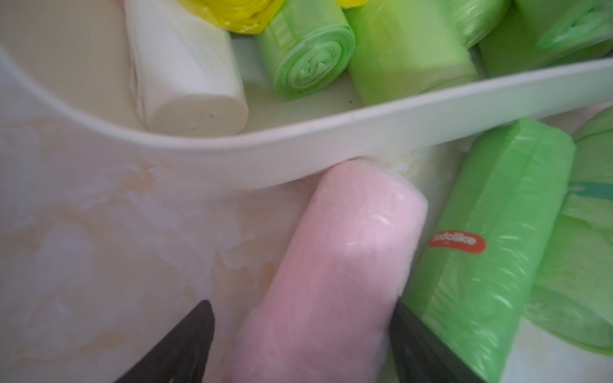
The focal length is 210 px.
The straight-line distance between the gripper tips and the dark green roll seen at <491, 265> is 8.4 cm.
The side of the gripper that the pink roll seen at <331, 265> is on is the right.
